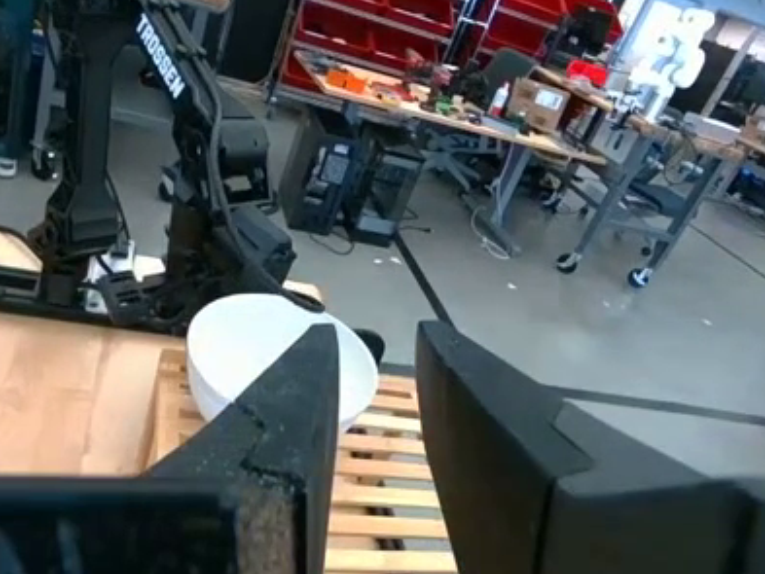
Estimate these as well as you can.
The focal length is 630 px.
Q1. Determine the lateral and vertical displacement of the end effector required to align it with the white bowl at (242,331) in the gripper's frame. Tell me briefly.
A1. Move the gripper 0.068m to the left and 0.197m down.

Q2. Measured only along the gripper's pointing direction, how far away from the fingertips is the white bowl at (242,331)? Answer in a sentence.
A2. Along the gripper's pointing direction, the white bowl lies ahead of the fingertips by 0.358m.

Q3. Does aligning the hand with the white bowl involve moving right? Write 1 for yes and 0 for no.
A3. 0

